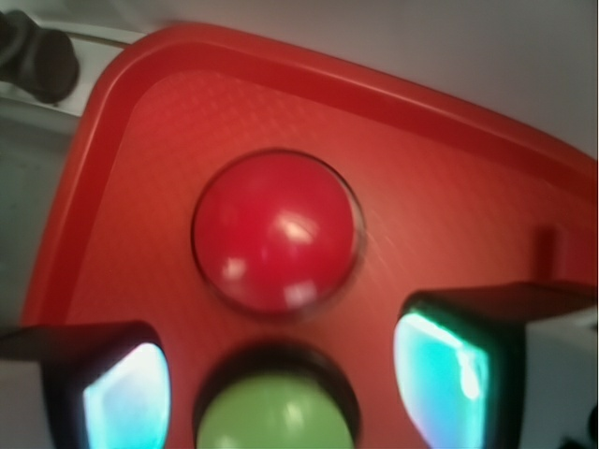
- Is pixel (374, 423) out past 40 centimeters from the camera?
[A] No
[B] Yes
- A
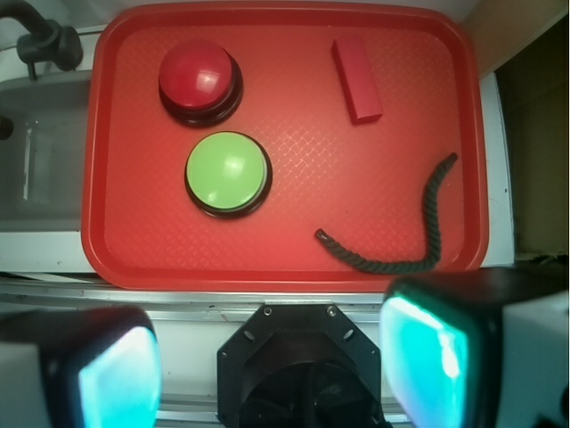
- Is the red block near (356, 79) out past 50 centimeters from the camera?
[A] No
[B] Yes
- A
